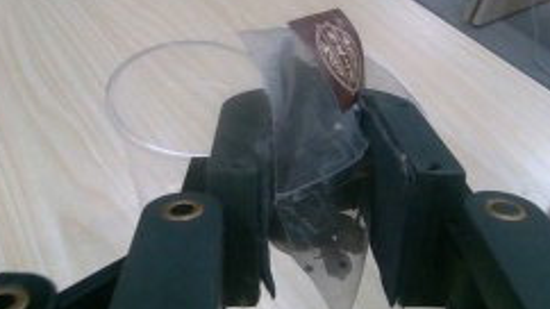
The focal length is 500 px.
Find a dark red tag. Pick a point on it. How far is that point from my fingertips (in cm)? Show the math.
Where the fingertips would meet: pixel (306, 124), depth ≈ 11.2 cm
Dark red tag: pixel (326, 23), depth ≈ 10.8 cm
Ahead = object depth − fingertip depth = 10.8 − 11.2 = -0.4 cm
Right of the fingertips ≈ 0.4 cm
Down from the fingertips ≈ -2.2 cm
Total distance = √(ahead² + right² + down²) = √((-0.4)² + 0.4² + (-2.2)²) = 2.3 cm
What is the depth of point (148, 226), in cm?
6.6
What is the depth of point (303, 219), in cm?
9.0
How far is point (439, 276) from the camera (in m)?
0.078
